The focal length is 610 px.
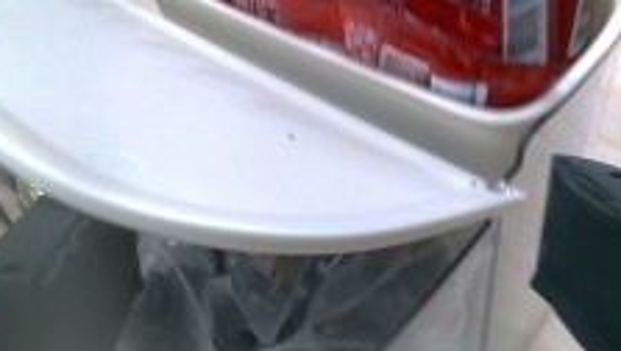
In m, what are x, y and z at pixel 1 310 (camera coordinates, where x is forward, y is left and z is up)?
(0.064, 0.033, -0.014)

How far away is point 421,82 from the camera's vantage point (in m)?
0.133

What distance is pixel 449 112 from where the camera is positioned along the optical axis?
0.416ft

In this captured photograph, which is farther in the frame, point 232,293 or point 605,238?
point 232,293

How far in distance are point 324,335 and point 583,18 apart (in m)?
0.100

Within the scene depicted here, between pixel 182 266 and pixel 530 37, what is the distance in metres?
0.103

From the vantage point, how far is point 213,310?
0.502 ft

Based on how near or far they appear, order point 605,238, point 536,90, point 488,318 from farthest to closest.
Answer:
1. point 488,318
2. point 536,90
3. point 605,238

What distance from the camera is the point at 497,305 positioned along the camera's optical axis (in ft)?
0.537

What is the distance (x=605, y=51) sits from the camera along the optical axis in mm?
131

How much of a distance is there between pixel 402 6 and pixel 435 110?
2.8cm

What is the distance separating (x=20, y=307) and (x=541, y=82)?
0.339 ft

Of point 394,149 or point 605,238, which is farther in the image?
point 394,149

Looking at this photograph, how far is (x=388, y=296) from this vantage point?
13.5 cm

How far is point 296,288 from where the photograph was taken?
5.93 inches

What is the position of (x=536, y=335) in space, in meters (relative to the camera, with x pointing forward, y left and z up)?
(0.230, -0.083, -0.059)

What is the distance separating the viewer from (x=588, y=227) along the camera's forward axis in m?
0.089
